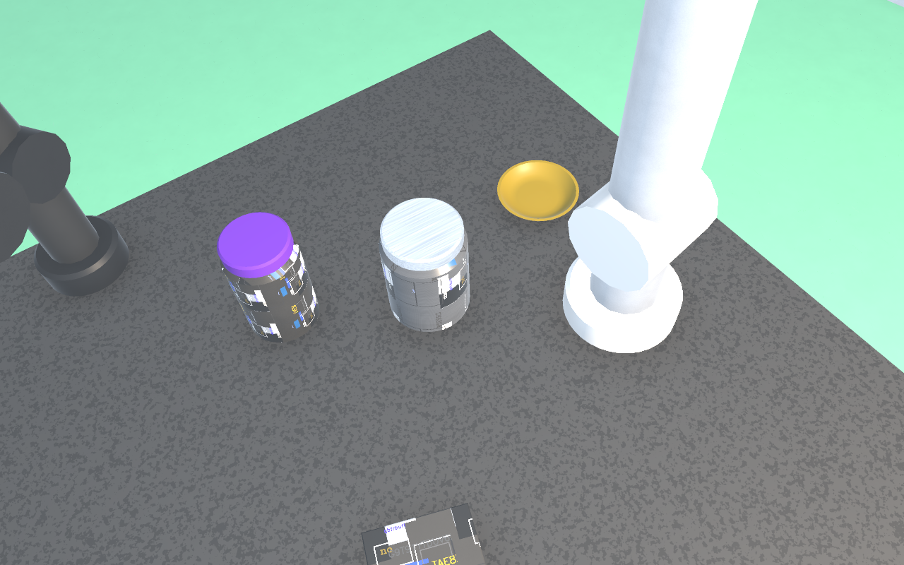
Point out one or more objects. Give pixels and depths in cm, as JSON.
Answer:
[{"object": "bowl", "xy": [537, 190], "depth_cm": 77.6}]

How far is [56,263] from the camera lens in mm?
705

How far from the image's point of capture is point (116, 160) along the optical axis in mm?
1757

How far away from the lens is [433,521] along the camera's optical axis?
557mm

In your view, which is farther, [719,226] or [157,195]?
[157,195]

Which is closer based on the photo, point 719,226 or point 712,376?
point 712,376

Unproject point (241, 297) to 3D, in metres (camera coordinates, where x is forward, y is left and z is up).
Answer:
(0.625, 0.180, -0.013)

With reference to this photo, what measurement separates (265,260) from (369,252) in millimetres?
166

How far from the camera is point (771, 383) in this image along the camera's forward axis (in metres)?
0.642

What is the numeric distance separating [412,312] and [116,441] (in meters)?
0.280

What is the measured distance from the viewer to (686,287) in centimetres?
70.3

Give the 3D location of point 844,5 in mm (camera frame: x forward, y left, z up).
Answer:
(1990, -1071, 756)

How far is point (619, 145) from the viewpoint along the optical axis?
20.42 inches

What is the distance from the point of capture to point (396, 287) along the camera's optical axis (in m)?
0.634

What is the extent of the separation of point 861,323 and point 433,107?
40.59 inches

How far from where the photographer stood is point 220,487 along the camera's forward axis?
607 mm

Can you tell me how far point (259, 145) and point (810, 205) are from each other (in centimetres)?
125.7

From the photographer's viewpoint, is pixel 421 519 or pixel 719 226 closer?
pixel 421 519
